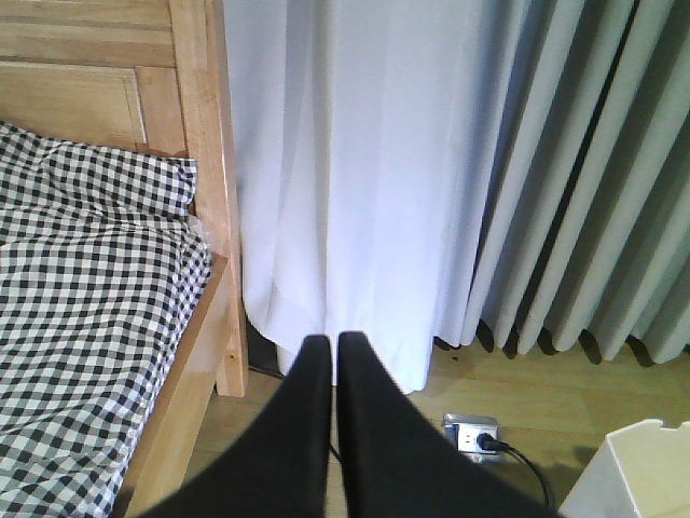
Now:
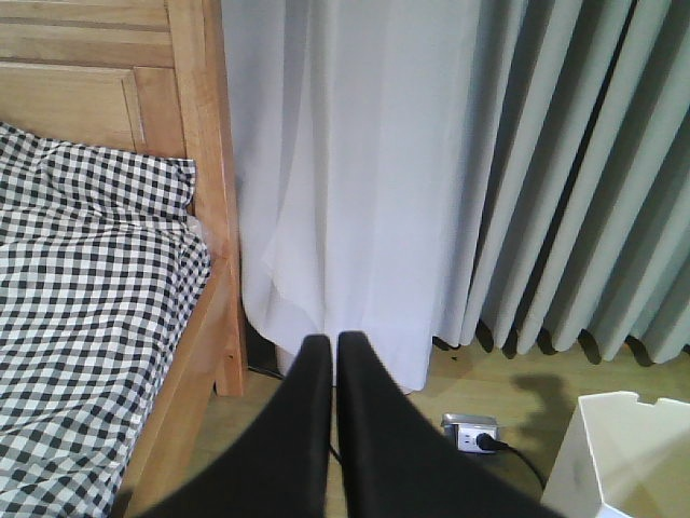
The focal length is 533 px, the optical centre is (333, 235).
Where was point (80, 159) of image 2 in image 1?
[81, 158]
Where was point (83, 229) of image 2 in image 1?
[84, 228]
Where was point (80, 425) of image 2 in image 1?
[81, 425]
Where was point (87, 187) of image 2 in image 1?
[89, 186]
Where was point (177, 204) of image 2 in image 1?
[178, 204]
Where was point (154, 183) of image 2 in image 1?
[156, 183]
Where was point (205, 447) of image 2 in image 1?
[205, 447]
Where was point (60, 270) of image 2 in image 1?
[62, 269]
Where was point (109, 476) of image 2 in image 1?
[110, 476]
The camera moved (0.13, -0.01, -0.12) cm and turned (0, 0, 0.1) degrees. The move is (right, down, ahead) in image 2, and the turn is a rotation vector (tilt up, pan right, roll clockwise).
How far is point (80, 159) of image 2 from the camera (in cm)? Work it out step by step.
Same point in image 1: (81, 158)
Lens distortion: small
Without the rotation = (81, 158) rotated by (0, 0, -0.1) degrees = (81, 158)
Parallax in x = 81 - 80 = 1 px, too small to triangulate
Depth by eye ≈ 86.6 cm
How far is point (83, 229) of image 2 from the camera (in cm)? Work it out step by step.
Same point in image 1: (84, 228)
Lens distortion: small
Without the rotation = (84, 228) rotated by (0, 0, -0.1) degrees = (84, 228)
Parallax in x = 84 - 83 = 1 px, too small to triangulate
Depth by eye ≈ 78.7 cm
